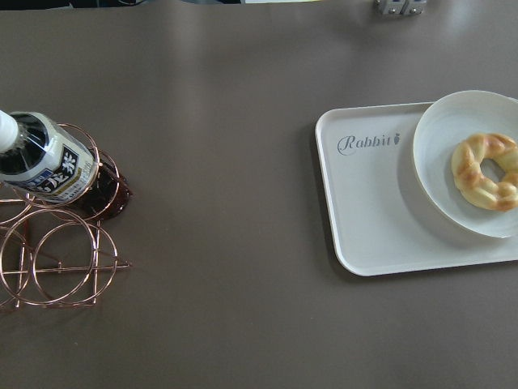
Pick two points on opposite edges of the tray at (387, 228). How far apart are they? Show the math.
Actual span ≈ 22.3 cm
Edge pixels: (408, 104), (425, 269)
Apparent span = sqrt((425 - 408)^2 + (269 - 104)^2) = 166 px
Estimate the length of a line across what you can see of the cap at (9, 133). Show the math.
Actual span ≈ 2.5 cm
Edge pixels: (9, 115), (9, 149)
Apparent span = 149 - 115 = 34 px
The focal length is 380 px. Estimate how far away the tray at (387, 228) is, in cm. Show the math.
Depth = focal length * actual span / apparent span = 380 * 22.3 / 166 = 51.0 cm
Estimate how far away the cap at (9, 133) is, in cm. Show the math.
Depth = focal length * actual span / apparent span = 380 * 2.5 / 34 = 27.9 cm
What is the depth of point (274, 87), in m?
0.525
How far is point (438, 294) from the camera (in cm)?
45.0
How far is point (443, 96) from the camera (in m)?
0.531
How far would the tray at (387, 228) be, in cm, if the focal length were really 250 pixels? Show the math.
Depth = focal length * actual span / apparent span = 250 * 22.3 / 166 = 33.6 cm
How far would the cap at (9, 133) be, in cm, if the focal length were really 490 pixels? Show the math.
Depth = focal length * actual span / apparent span = 490 * 2.5 / 34 = 36.0 cm
